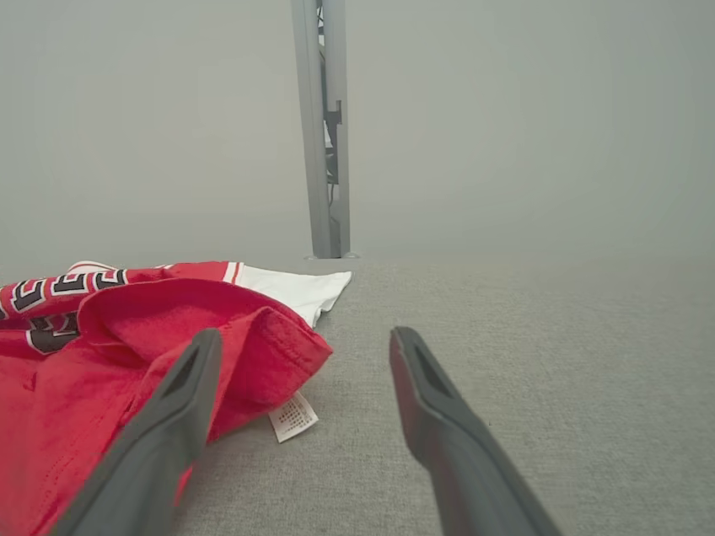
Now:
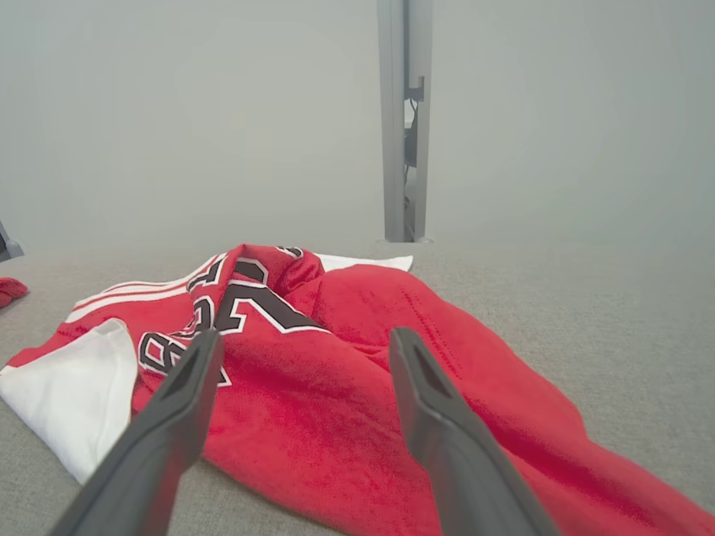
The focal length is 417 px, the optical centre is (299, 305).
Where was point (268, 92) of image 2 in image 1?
[192, 112]
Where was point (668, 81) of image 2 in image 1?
[554, 109]
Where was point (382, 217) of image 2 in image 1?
[309, 235]
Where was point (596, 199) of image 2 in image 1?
[500, 214]
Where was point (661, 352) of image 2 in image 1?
[542, 353]
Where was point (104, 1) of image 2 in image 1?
[17, 16]
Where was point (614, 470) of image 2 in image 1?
hidden
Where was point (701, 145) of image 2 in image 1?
[585, 165]
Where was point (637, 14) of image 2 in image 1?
[525, 49]
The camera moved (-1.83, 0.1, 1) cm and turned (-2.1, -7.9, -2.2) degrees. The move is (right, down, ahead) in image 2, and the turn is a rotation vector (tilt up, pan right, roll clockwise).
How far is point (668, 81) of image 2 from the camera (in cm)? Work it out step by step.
Match in image 1: (554, 109)
Lens distortion: too large to triangulate
Depth by eye ≈ 52.1 cm
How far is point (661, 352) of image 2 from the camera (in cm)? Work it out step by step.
Match in image 1: (542, 353)
Lens distortion: too large to triangulate
Depth by eye ≈ 24.4 cm
